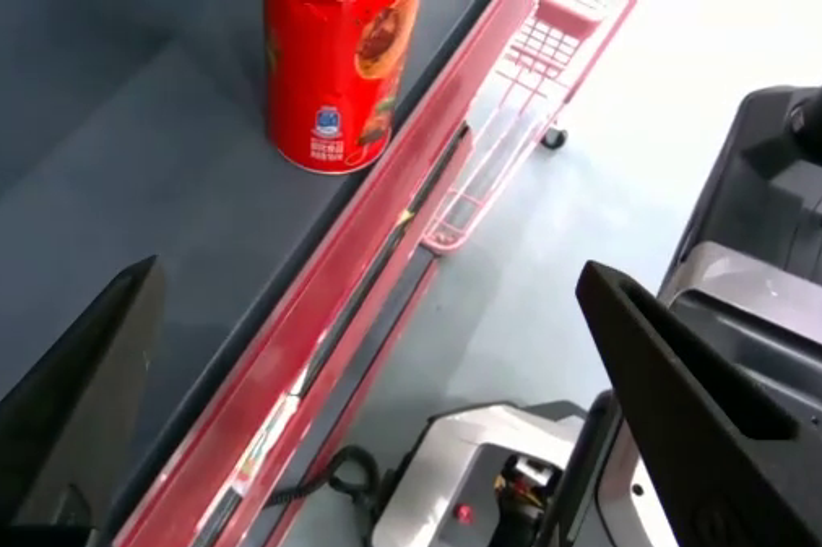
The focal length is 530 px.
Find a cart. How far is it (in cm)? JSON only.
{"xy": [558, 46], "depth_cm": 71.5}
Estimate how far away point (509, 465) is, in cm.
98.2
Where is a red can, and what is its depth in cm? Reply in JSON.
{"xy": [338, 39], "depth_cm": 20.9}
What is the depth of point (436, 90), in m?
0.317
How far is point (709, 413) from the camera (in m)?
0.086
